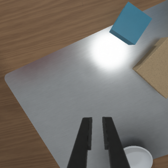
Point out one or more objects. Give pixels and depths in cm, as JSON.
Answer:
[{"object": "box", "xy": [165, 67], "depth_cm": 20.3}, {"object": "bowl", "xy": [138, 157], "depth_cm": 27.9}, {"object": "block", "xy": [130, 24], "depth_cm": 18.0}]

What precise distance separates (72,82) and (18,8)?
145 mm

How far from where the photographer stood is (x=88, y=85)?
0.818 feet

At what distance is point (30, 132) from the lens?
28.8 cm

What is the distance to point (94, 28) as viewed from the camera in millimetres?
223

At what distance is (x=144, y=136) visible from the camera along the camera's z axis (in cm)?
26.9

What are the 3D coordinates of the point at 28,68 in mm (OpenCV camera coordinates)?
(-98, -28, 250)

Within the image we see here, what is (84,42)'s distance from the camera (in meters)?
0.230

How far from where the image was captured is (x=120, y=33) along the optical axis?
0.603ft

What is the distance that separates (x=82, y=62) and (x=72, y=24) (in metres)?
0.064

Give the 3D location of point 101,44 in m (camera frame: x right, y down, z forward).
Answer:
(0.030, -0.067, 0.228)

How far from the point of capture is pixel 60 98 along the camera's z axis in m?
0.261

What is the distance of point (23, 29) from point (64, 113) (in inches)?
6.45

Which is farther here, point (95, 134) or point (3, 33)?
point (95, 134)

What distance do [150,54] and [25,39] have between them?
209 mm

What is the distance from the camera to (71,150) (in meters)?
0.291
